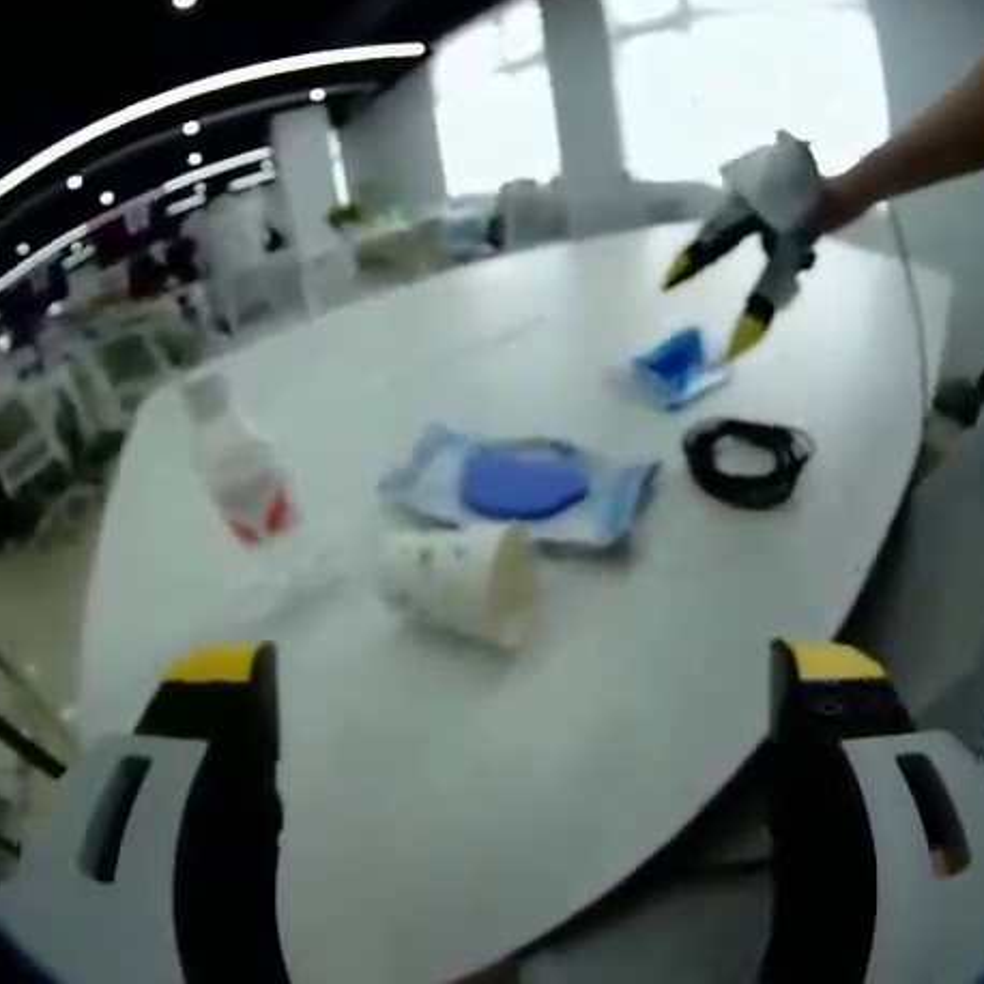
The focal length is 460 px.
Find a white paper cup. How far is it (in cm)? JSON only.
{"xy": [462, 581], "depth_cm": 23.2}
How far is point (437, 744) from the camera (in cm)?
20.6
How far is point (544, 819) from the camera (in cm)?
16.6
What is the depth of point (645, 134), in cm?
234.0
